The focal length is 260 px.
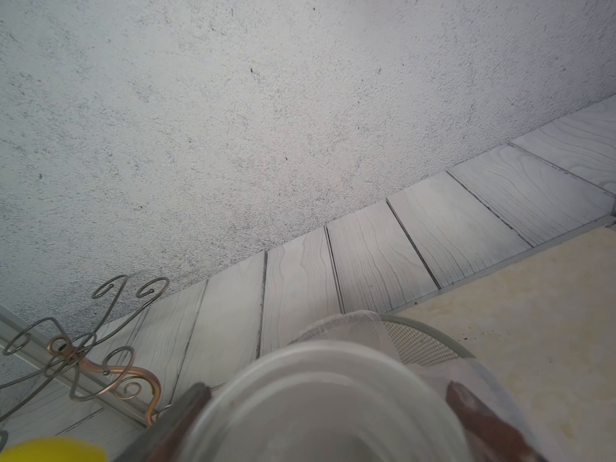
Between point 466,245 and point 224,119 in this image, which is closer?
point 224,119

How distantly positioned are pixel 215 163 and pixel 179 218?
110 mm

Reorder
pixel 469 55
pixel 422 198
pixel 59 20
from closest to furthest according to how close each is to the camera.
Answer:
pixel 59 20 → pixel 469 55 → pixel 422 198

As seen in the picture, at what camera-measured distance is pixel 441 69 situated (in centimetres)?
39.2

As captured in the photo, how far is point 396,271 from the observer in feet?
1.707

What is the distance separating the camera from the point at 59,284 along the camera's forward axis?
472 mm

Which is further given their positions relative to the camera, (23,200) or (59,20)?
(23,200)

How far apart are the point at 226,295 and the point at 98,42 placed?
1.252 ft

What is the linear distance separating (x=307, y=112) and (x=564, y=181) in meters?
0.512

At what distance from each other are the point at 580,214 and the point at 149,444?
751mm

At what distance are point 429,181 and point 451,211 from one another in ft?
0.255

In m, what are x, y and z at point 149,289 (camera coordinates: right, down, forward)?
(-0.302, 0.106, 0.504)

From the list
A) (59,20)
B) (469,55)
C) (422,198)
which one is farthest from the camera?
(422,198)

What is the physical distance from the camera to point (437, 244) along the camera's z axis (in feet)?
1.676

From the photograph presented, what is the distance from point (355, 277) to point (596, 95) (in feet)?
1.682

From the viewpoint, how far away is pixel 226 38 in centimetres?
34.5

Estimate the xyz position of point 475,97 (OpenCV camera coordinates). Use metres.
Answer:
(0.272, -0.201, 0.416)

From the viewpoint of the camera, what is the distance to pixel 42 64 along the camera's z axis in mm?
327

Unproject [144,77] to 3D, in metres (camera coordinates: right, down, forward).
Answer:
(-0.208, -0.182, 0.350)

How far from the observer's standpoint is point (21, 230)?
16.18 inches

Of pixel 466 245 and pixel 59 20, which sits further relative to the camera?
pixel 466 245

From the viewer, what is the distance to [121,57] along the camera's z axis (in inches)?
13.29

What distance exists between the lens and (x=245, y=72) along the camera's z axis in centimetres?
36.4
